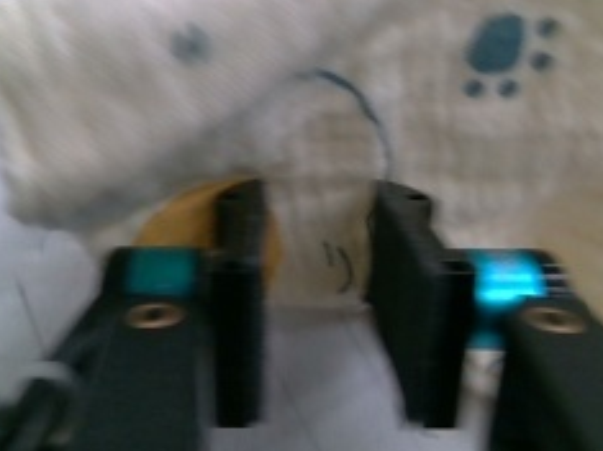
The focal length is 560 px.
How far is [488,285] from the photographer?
7.6 cm

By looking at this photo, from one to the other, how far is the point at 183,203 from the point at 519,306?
0.055 meters

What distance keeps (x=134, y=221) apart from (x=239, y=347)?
0.105 feet

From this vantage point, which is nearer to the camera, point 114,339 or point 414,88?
point 114,339

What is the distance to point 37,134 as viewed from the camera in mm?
81

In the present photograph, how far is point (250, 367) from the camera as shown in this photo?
0.249ft

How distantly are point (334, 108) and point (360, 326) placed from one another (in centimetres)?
4.2

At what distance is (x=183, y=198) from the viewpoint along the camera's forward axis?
0.315 ft

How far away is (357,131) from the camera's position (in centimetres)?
10.5

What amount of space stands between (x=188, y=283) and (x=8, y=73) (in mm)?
42

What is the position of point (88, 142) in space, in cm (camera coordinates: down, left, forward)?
(-1.3, 3.3, 8.3)

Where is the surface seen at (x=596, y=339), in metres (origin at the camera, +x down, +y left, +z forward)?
(0.013, -0.034, 0.068)

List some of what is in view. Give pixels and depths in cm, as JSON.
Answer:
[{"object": "cloth", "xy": [552, 88], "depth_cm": 11.2}]

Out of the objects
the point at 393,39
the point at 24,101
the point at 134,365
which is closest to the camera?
the point at 134,365

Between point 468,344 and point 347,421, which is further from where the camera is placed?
point 347,421

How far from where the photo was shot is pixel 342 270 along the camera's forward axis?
0.361 ft

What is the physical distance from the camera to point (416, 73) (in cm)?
10.5

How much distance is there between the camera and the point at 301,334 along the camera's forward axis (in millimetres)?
115
